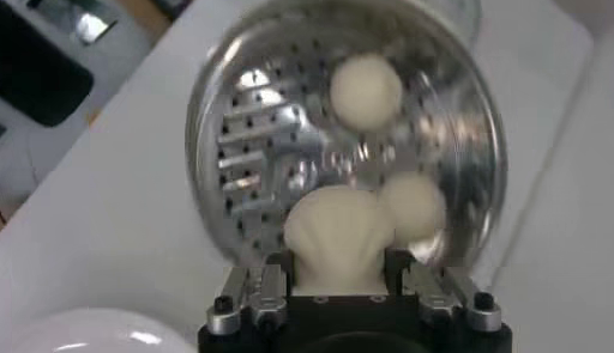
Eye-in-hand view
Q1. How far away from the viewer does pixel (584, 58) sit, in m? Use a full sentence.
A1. Pixel (584, 58) lies at roughly 0.69 metres from the camera.

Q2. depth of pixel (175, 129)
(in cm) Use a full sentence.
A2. In this image, the depth of pixel (175, 129) is roughly 53 centimetres.

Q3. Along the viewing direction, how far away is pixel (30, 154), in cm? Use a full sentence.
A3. The camera sees pixel (30, 154) at a depth of 93 centimetres.

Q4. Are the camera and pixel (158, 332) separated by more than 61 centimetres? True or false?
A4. False.

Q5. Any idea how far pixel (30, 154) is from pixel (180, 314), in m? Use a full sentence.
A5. The segment joining pixel (30, 154) and pixel (180, 314) has a length of 0.68 metres.

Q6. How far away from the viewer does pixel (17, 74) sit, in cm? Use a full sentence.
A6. From where the picture was taken, pixel (17, 74) is about 85 centimetres away.

